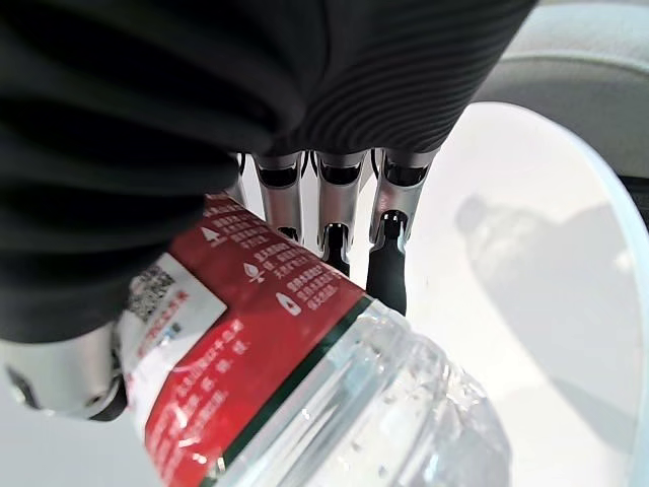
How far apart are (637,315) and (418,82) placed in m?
0.190

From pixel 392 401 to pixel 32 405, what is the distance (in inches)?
3.55

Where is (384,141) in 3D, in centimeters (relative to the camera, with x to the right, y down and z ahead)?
(1.9, -3.2, 8.4)

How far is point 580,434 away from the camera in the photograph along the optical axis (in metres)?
0.170

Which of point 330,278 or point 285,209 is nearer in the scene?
point 330,278

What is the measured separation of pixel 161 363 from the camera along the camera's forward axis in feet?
0.234

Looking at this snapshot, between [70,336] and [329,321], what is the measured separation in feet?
0.190

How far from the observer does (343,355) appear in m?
0.070

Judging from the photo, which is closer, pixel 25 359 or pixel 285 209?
pixel 25 359

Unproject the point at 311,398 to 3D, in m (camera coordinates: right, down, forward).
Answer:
(-0.001, 0.031, 0.067)

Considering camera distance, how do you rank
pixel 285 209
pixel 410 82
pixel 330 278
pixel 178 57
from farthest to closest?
1. pixel 285 209
2. pixel 330 278
3. pixel 410 82
4. pixel 178 57

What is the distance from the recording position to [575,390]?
177 millimetres

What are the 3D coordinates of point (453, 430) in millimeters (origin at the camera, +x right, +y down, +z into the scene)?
(32, 41, 72)

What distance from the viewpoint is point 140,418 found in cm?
7.2

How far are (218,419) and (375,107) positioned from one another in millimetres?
77

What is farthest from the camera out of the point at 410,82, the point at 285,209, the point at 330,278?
the point at 285,209

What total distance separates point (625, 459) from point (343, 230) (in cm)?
18.5

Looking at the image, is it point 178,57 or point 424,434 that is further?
point 424,434

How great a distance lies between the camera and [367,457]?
0.066 metres

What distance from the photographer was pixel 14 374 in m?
0.072

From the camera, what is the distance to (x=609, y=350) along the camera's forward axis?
166 millimetres

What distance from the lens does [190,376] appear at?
0.069 m

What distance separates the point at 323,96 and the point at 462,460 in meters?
0.086
